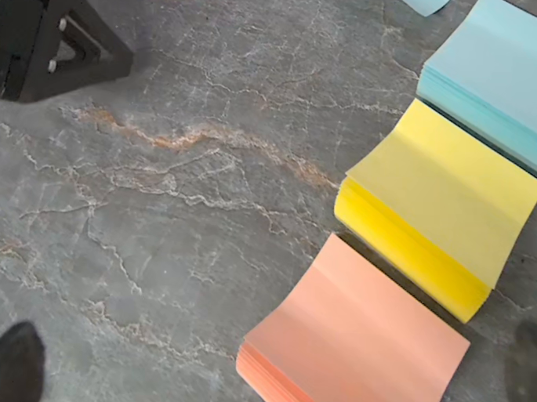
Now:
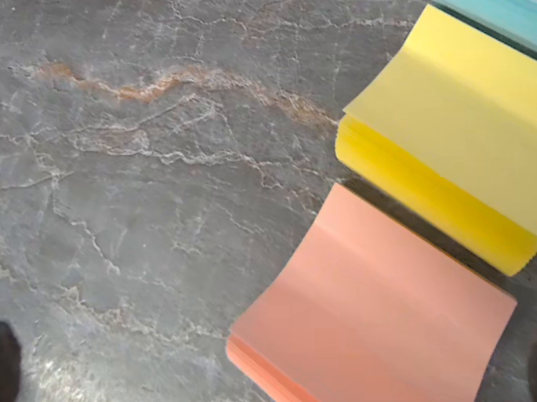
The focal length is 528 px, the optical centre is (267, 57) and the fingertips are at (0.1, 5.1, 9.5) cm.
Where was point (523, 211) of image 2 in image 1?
[480, 270]
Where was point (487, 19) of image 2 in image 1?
[461, 116]
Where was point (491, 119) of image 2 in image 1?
[459, 195]
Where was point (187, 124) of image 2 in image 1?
[210, 174]
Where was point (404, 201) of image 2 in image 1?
[386, 254]
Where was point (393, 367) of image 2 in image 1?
[370, 387]
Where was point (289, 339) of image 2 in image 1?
[290, 353]
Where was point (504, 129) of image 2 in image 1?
[469, 204]
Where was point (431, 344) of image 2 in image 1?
[401, 372]
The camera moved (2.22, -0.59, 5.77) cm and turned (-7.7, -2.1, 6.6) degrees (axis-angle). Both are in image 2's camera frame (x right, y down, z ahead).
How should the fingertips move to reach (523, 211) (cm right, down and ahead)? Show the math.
In image 1: (480, 270)
Lens distortion: small, but non-square pixels can throw off triangulation
Estimated depth ~ 17.7 cm
Right of the camera ~ 8.6 cm
Down from the camera ~ 4.8 cm
Offset = (right, down, depth) - fingertips = (8.6, 4.8, 17.7) - (0.1, 5.1, 9.5) = (8.5, -0.3, 8.2) cm
If I closed now, would that point be between the fingertips? no
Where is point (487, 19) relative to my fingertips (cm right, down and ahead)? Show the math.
In image 1: (461, 116)
Lens distortion: small
Corrected for the turn = (461, 116) rotated by (7.7, 2.1, -6.6) degrees = (484, 21)
Parallax in x = 484 - 487 = -3 px, too small to triangulate
Estimated depth ~ 23.0 cm
Right of the camera ~ 9.6 cm
Down from the camera ~ -1.5 cm
Offset = (right, down, depth) - fingertips = (9.6, -1.5, 23.0) - (0.1, 5.1, 9.5) = (9.5, -6.6, 13.5) cm
If I closed now, would that point be between the fingertips? no
